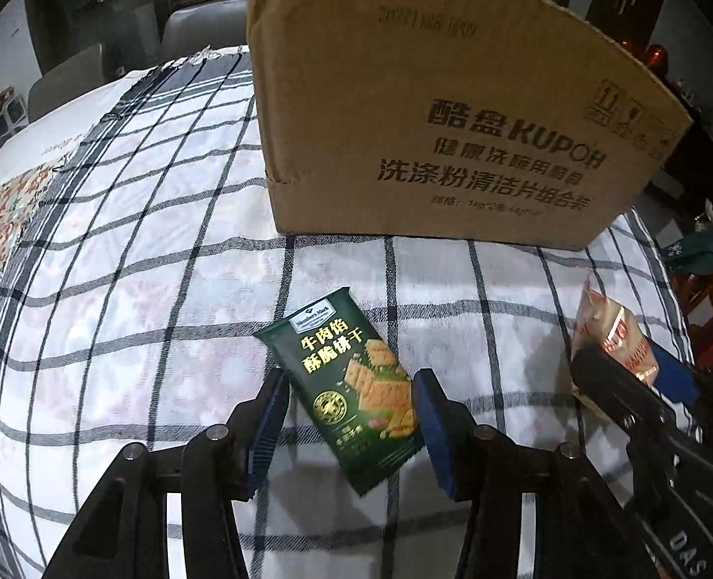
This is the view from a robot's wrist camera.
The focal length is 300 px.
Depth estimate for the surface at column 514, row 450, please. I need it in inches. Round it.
3 in
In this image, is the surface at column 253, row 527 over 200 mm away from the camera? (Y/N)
N
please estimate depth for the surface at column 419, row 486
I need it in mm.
114 mm
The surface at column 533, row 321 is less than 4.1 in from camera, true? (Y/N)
N
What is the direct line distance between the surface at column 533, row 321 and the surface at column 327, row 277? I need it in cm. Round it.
13 cm
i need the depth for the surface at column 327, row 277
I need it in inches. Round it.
6 in
